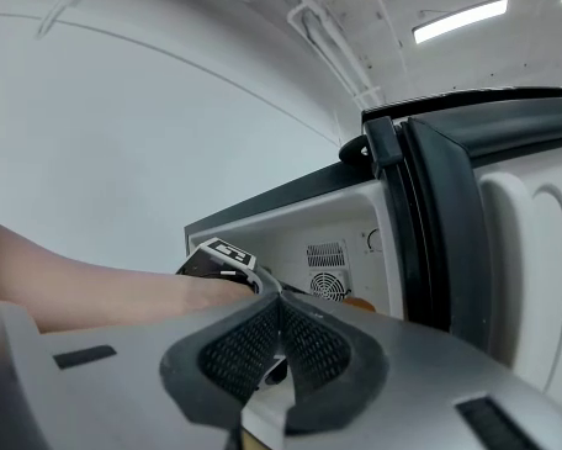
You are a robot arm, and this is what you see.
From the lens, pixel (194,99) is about 68.1cm away.
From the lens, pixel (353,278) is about 32.4cm away.
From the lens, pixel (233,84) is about 86.2cm away.
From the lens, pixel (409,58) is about 178.7cm away.
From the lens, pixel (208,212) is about 70.5cm away.
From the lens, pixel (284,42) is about 136.7cm away.
